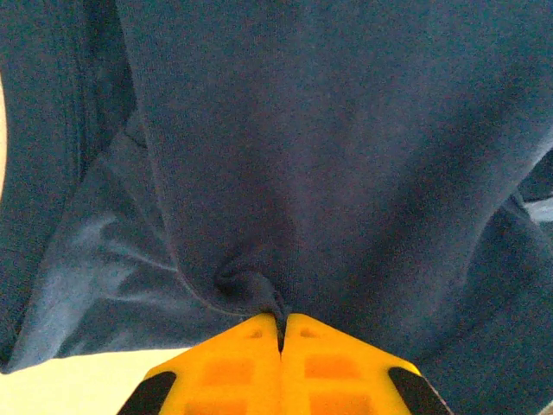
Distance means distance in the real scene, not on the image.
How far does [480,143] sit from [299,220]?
7.5 cm

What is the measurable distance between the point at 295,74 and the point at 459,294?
0.12m

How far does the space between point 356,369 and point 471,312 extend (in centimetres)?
11.2

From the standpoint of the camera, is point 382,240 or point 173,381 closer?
point 173,381

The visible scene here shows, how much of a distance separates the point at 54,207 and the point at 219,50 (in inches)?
3.19

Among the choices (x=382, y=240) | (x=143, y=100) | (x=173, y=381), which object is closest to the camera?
(x=173, y=381)

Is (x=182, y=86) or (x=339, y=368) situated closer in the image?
(x=339, y=368)

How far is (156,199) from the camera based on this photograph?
0.12 metres

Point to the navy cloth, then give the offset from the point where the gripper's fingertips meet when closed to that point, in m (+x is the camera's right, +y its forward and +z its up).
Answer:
(346, 156), offset (0.024, 0.032, 0.054)

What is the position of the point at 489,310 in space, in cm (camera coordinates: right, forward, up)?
(9.5, 15.1, -4.6)

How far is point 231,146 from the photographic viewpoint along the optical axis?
0.392 ft

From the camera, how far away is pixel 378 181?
0.13 metres

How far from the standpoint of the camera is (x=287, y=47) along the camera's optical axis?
0.371 ft

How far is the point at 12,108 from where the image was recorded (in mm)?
114

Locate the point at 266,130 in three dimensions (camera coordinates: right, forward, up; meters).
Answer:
(-0.004, 0.119, 0.027)

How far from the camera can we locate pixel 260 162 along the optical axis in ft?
0.40

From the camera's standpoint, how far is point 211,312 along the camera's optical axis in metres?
0.15

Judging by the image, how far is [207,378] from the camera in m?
0.06
